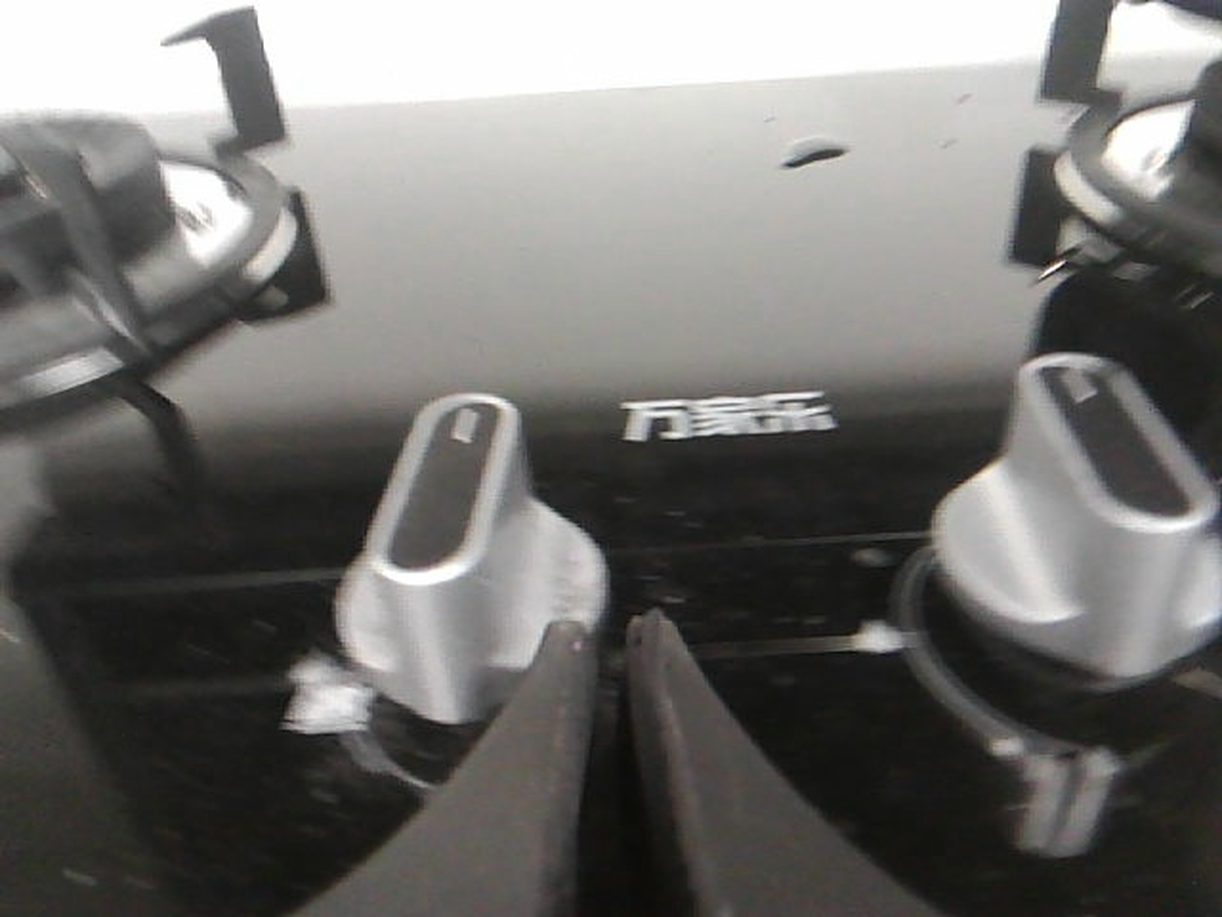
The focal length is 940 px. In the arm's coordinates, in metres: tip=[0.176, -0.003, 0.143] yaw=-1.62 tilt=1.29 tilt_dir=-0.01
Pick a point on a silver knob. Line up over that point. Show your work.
Silver knob: pixel (459, 554)
Spot straight below the gripper: (631, 838)
Error right in the image ≈ -0.020 m
Error up in the image ≈ 0.018 m
Image right, in the arm's axes = (cos(yaw), sin(yaw)) = (cos(-1.62), sin(-1.62)) = (-0.049, -0.999)
Image up, in the arm's axes = (-sin(yaw), cos(yaw)) = (0.999, -0.049)
Move = error right · image right + error up · image up = -0.020 · (-0.049, -0.999) + 0.018 · (0.999, -0.049) = (0.019, 0.019) m
Goal = tip + move = (0.176, -0.003) + (0.019, 0.019) = (0.195, 0.016) m
Length of the move = √(0.019² + 0.019²) = 0.027 m
Lined up already (within 0.02 m)? 0.027 ≥ 0.02, so no
